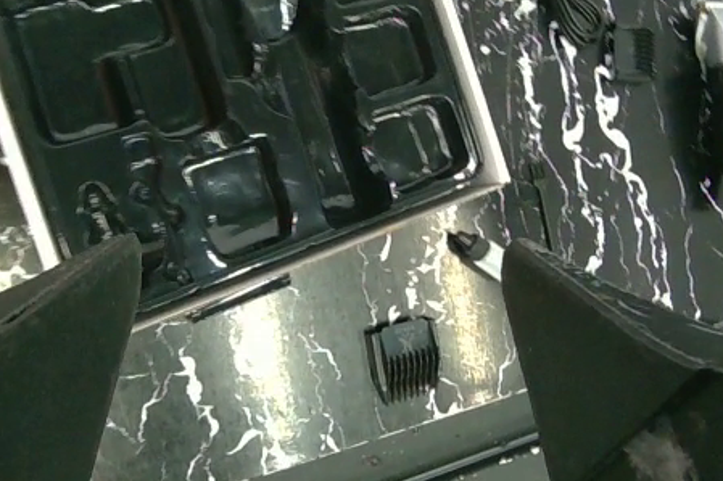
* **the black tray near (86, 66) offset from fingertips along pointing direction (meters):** 0.20
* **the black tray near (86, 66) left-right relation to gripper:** left
